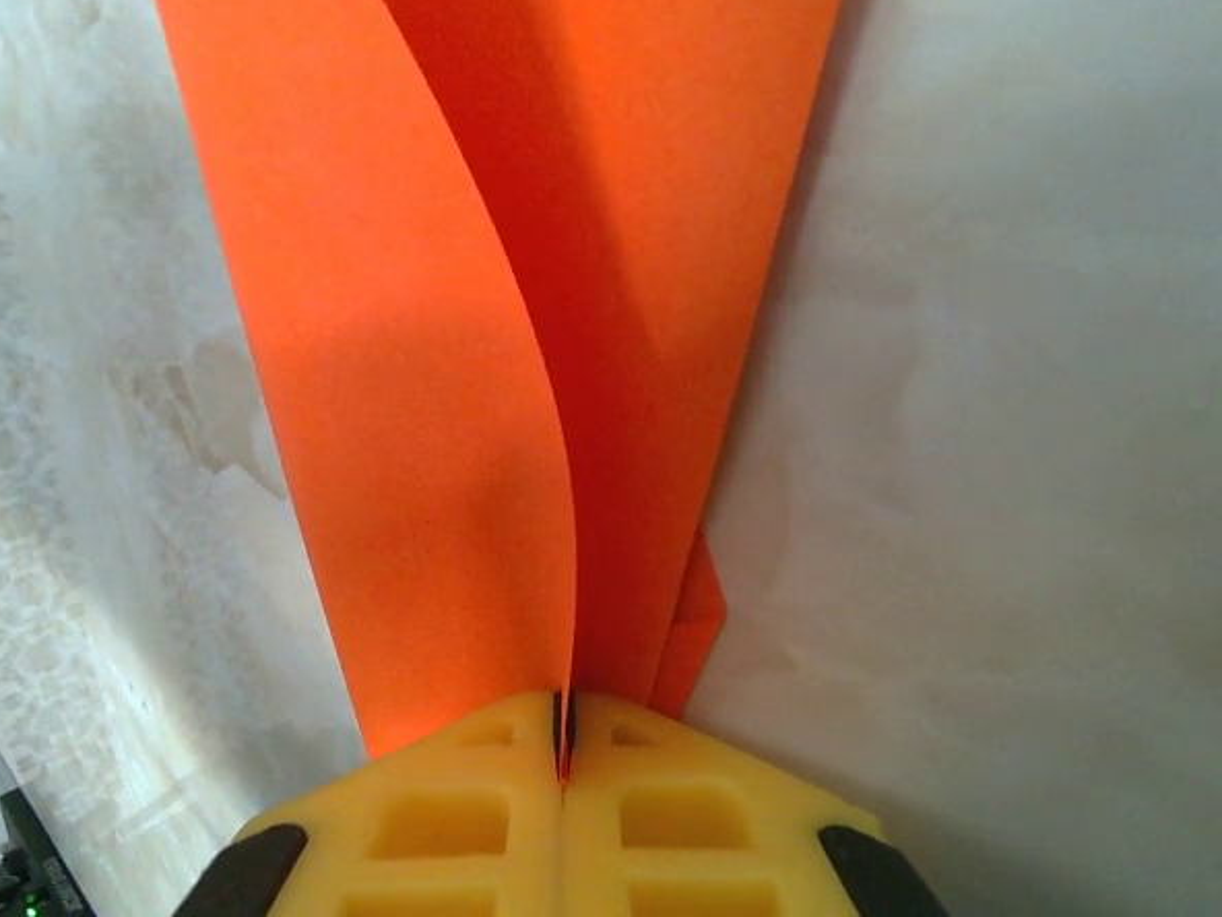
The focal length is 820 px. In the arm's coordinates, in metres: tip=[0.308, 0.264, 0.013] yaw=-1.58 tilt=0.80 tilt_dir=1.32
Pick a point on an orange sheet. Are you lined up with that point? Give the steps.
Orange sheet: pixel (618, 71)
Going straight down, the gripper lands at: (587, 724)
Gap right in the picture: about 0.006 m
Gap up in the picture: about 0.070 m
Picture right, in the arm's axes = (cos(yaw), sin(yaw)) = (cos(-1.58), sin(-1.58)) = (-0.009, -1.000)
Picture up, in the arm's axes = (-sin(yaw), cos(yaw)) = (1.000, -0.009)
Move = gap right * picture right + gap up * picture up = 0.006 * (-0.009, -1.000) + 0.070 * (1.000, -0.009) = (0.070, -0.007) m
Goal = tip + move = (0.308, 0.264) + (0.070, -0.007) = (0.378, 0.257) m
Length of the move = sqrt(0.070^2 + (-0.007)^2) = 0.070 m
Lined up (within 0.02 m)? 0.070 >= 0.02, so no
